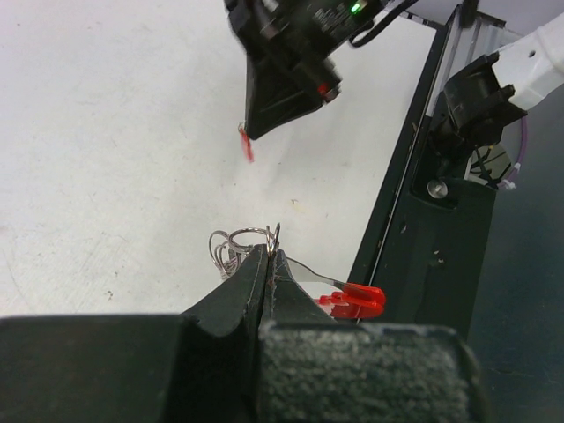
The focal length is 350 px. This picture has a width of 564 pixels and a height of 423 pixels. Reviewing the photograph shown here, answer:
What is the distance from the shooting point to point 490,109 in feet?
1.31

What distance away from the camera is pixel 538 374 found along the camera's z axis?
1.405 ft

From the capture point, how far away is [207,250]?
0.45 m

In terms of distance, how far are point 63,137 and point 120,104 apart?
94mm

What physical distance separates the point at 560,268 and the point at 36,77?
2.686 ft

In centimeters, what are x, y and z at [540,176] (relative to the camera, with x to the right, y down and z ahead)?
(40.2, -6.0, 52.9)

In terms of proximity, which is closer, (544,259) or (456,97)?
(456,97)

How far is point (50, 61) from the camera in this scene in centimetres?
53.7

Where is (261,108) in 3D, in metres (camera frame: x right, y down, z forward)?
(-0.016, -0.092, 0.301)

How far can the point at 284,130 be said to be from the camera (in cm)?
52.3

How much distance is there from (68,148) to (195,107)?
189 millimetres

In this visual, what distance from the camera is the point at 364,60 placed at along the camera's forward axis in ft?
1.91

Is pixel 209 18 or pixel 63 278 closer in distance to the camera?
pixel 63 278

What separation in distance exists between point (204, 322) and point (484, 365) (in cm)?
47.7

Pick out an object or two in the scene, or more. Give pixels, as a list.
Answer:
- key (246, 144)

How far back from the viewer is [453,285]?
0.46m

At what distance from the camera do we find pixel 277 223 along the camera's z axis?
47.2 cm

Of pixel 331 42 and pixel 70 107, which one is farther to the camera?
pixel 70 107
